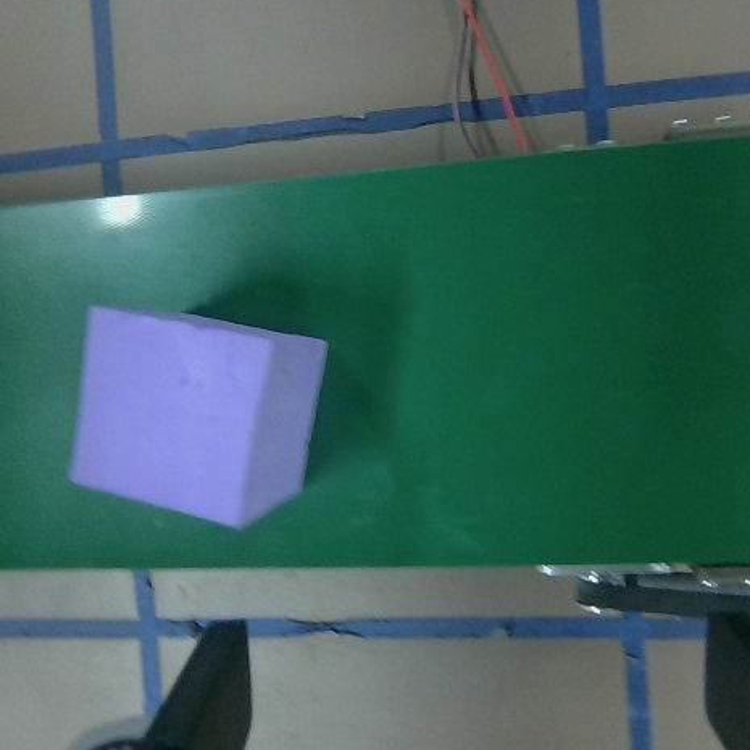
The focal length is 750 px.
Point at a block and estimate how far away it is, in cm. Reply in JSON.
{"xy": [195, 418], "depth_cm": 24.8}
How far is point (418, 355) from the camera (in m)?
0.28
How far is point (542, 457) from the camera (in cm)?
27.4
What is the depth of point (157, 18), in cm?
36.7
